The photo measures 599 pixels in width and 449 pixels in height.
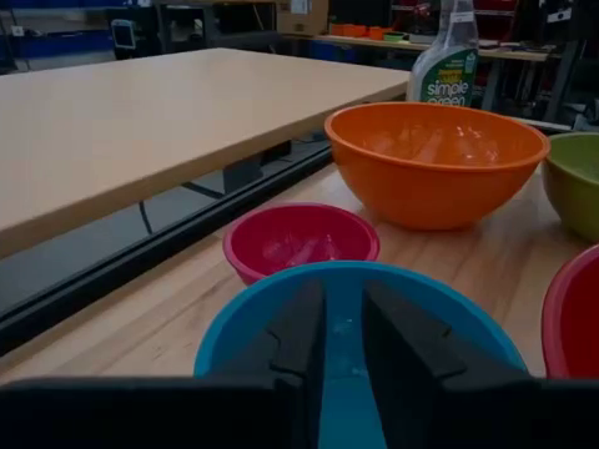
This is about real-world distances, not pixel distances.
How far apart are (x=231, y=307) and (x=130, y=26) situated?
3.52 metres

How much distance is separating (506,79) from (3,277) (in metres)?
4.00

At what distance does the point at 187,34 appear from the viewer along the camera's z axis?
134.17 inches

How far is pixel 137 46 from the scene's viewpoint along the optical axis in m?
3.21

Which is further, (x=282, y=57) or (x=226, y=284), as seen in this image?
(x=282, y=57)

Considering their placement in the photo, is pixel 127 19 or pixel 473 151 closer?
pixel 473 151

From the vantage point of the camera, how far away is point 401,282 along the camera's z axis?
246 millimetres

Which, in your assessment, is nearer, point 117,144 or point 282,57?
point 117,144

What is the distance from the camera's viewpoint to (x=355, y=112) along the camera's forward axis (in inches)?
18.86

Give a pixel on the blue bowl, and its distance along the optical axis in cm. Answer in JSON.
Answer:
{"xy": [348, 311], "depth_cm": 25.3}

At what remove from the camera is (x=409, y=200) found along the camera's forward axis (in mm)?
363

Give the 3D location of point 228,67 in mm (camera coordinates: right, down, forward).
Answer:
(-178, -396, 1032)

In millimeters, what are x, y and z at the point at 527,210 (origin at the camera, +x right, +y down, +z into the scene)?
(265, -17, 458)

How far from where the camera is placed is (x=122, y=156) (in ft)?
1.61

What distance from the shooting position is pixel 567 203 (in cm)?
37.1

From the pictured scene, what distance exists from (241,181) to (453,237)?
0.26 metres

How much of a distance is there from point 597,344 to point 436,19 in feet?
11.62

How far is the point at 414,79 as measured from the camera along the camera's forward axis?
61.3cm
